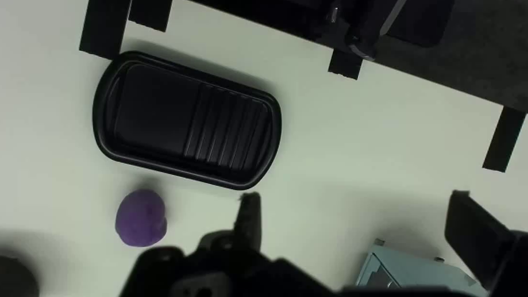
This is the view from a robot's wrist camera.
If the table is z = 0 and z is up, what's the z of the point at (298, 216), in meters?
0.000 metres
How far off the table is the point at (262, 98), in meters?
0.030 metres
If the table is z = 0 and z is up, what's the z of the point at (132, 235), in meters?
0.072 metres
